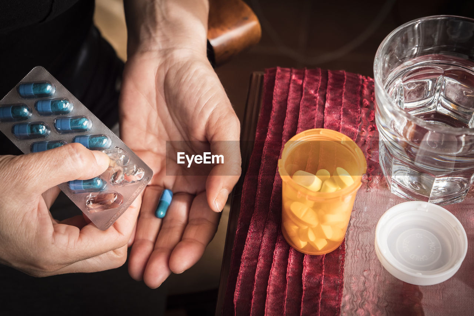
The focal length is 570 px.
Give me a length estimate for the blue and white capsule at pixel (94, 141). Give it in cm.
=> approximately 2.3 cm
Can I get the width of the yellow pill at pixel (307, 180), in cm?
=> approximately 0.8 cm
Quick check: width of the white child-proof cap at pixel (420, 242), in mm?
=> approximately 48 mm
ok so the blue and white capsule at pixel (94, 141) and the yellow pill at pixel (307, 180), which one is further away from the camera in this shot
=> the blue and white capsule
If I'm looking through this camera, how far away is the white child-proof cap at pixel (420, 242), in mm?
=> approximately 296 mm
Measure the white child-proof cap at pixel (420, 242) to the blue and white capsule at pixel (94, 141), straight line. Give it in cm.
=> approximately 19.5 cm
